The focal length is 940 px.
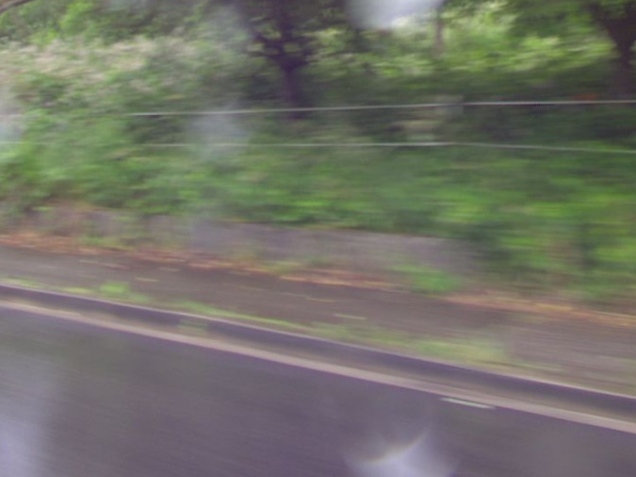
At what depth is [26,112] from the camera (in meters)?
13.3

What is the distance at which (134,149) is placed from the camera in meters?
10.8

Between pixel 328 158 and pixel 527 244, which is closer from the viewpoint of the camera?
pixel 527 244

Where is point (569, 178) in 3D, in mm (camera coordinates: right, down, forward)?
(1965, -480, 7705)

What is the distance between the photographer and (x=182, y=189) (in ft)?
29.1

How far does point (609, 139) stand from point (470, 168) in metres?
1.68

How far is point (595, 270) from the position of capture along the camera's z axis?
7.13 m

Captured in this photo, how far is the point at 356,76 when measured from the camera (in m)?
12.9

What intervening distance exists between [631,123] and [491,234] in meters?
3.39

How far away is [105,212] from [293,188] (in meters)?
2.24

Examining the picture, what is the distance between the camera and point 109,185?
9914mm

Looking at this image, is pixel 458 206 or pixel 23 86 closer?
pixel 458 206

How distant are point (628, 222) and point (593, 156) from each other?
1427 mm

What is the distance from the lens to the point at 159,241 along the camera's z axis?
30.5ft

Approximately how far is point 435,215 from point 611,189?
5.12 ft

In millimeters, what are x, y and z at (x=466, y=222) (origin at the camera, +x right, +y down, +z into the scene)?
(1088, -129, 7220)

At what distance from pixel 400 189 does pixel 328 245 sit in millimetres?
778

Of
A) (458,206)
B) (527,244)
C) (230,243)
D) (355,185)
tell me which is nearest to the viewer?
(527,244)

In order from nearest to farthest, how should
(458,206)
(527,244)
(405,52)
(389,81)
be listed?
(527,244) < (458,206) < (389,81) < (405,52)

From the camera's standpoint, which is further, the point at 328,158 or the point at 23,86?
the point at 23,86

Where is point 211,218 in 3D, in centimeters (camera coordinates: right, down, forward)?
(-101, -19, 884)

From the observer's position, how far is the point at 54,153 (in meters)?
12.3

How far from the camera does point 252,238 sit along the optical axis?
8.60m
